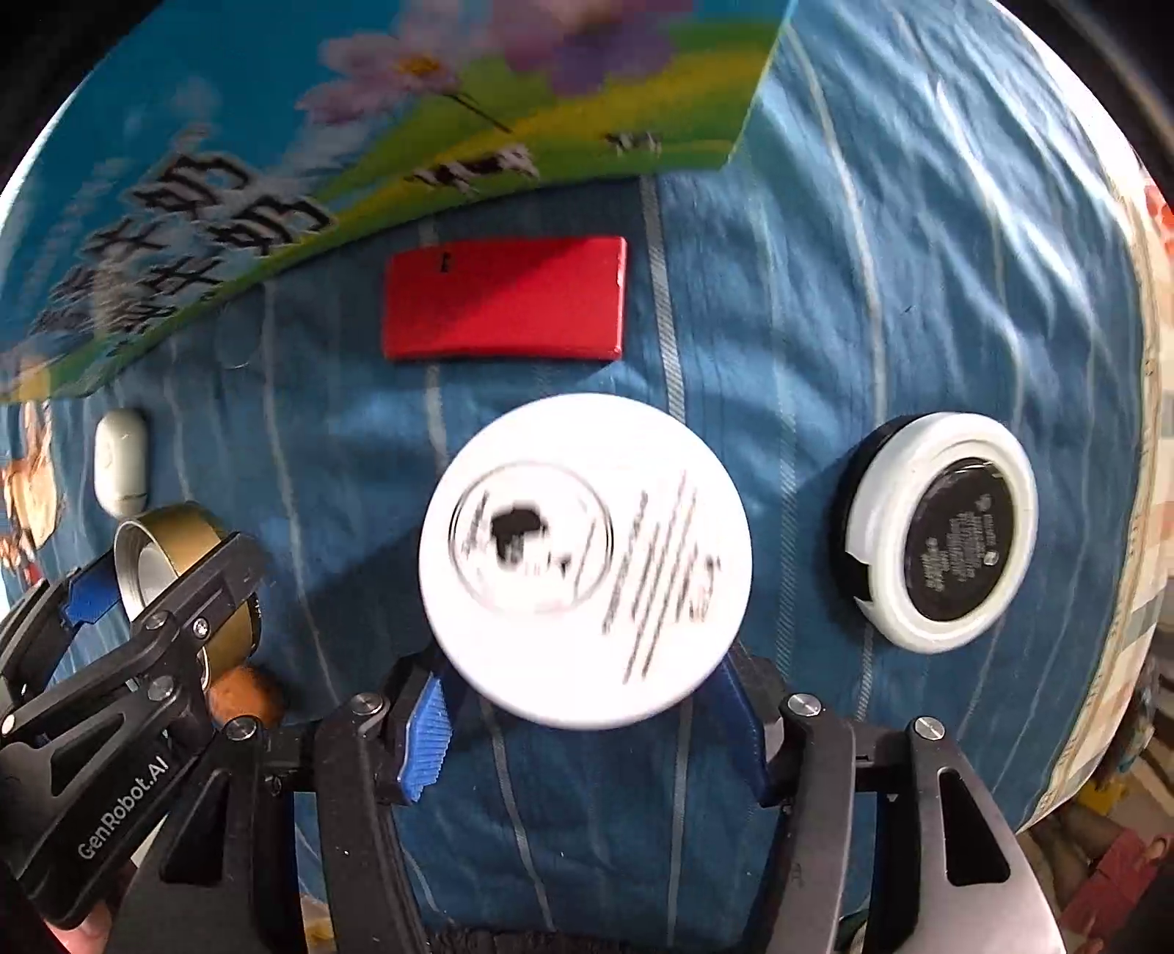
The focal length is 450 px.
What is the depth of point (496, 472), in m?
0.08
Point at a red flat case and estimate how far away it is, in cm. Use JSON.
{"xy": [505, 298], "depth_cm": 12.3}
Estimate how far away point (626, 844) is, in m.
0.17
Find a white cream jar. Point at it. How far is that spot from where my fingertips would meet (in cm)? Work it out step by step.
Where the fingertips would meet: at (587, 622), depth ≈ 12.9 cm
White cream jar: at (587, 557), depth ≈ 7.8 cm
Ahead = object depth - fingertip depth = 7.8 - 12.9 = -5.1 cm
Right of the fingertips ≈ 0.0 cm
Down from the fingertips ≈ -2.6 cm
Distance = sqrt(ahead^2 + right^2 + down^2) = sqrt((-5.1)^2 + 0.0^2 + (-2.6)^2) = 5.7 cm
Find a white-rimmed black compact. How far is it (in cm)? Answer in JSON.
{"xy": [947, 539], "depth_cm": 10.5}
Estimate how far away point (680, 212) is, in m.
0.12
